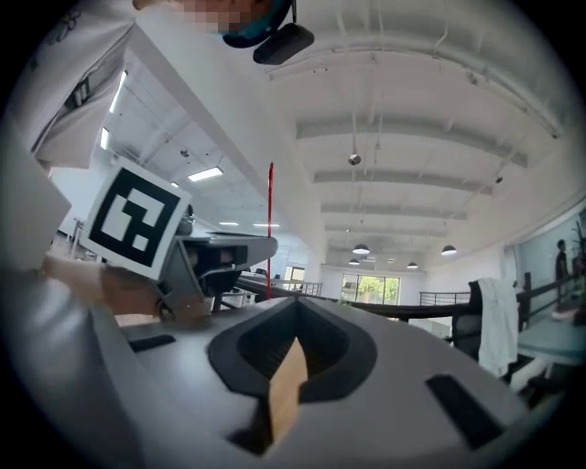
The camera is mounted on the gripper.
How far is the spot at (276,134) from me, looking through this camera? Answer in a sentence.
The camera is separated from the spot at (276,134) by 1.84 m.
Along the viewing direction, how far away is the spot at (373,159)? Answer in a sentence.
From the look of it, the spot at (373,159) is 2.62 m from the camera.
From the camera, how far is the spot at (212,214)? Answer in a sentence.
The estimated depth of the spot at (212,214) from the camera is 6.51 m.
